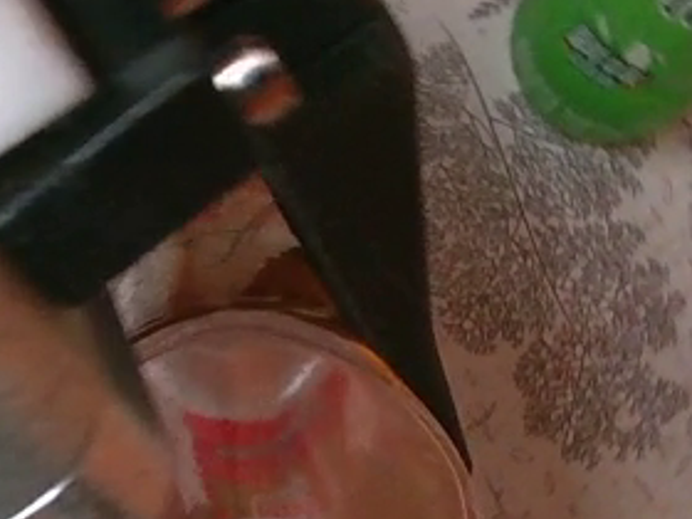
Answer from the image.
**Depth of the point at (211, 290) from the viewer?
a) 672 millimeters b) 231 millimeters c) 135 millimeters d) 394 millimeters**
c

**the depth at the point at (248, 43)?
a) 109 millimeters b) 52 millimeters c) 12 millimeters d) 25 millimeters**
a

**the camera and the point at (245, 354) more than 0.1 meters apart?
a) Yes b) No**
a

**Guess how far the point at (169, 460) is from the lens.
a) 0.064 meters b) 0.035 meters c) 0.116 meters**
a

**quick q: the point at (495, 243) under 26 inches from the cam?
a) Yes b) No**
a

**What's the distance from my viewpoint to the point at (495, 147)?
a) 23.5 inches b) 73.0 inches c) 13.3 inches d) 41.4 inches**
c

